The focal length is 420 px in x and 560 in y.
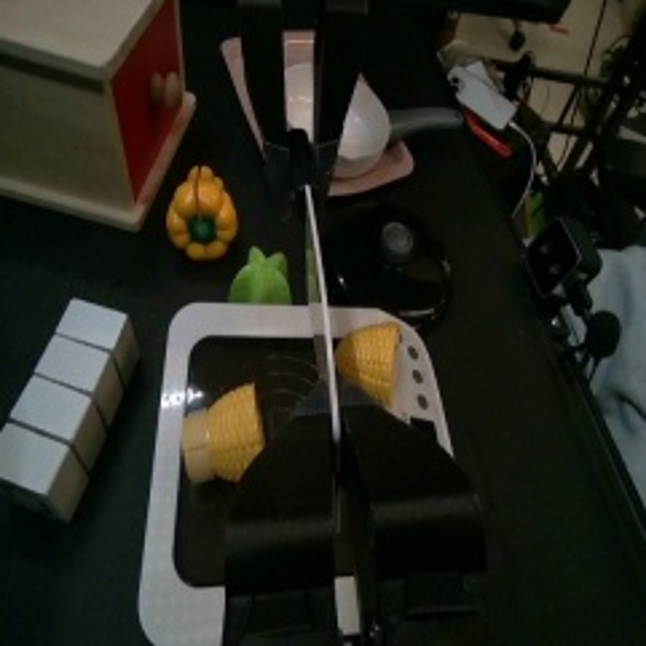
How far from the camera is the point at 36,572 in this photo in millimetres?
231

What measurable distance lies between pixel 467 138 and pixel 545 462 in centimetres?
32.9

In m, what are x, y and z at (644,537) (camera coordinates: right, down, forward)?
(0.229, 0.115, 0.297)

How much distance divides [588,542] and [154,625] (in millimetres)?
279

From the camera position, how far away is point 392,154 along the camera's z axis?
480 mm

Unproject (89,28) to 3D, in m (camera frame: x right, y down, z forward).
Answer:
(-0.165, -0.157, 0.294)

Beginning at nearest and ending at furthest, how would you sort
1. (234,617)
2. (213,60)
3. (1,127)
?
(234,617), (1,127), (213,60)

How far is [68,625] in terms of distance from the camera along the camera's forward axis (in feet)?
0.73

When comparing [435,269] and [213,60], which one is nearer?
[435,269]

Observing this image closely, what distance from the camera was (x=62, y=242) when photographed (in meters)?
0.36

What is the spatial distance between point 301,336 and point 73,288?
0.19m

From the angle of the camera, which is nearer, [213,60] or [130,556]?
[130,556]

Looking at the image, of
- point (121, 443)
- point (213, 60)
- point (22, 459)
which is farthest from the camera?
point (213, 60)

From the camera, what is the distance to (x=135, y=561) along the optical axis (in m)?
0.24

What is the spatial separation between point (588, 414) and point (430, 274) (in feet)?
0.50

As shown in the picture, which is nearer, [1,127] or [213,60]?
[1,127]

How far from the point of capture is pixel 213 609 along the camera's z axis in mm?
212

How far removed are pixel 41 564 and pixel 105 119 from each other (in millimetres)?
229

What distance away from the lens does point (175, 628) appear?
205 mm

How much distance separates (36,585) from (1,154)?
0.890ft

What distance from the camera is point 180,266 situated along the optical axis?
0.36 m

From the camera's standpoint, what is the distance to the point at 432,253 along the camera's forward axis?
393 millimetres

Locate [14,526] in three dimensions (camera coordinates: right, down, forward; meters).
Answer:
(-0.179, 0.089, 0.240)
